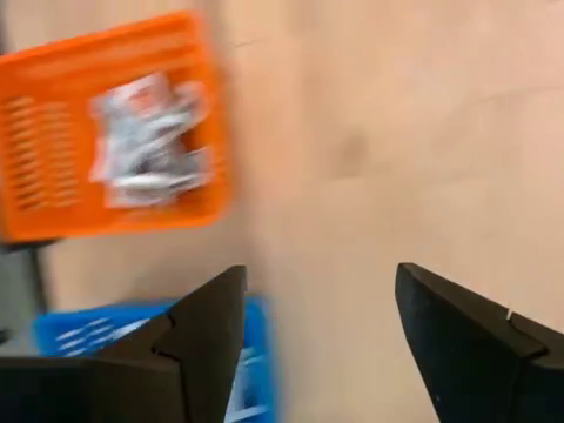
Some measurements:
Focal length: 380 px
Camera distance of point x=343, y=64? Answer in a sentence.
Point x=343, y=64 sits about 23.3 cm away.
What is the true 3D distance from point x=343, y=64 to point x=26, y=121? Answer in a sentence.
The distance is about 20.9 cm.
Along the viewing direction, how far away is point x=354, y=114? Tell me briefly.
Depth: 23.3 cm.
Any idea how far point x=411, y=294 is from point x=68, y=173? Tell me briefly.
26.3 cm or so.
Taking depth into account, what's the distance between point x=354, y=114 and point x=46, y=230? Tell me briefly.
Estimated: 20.1 cm.
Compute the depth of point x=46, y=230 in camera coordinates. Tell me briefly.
Close to 23.2 cm.
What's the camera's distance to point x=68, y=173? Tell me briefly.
Roughly 27.4 cm from the viewpoint.
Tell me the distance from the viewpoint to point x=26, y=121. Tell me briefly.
Approximately 25.2 cm.
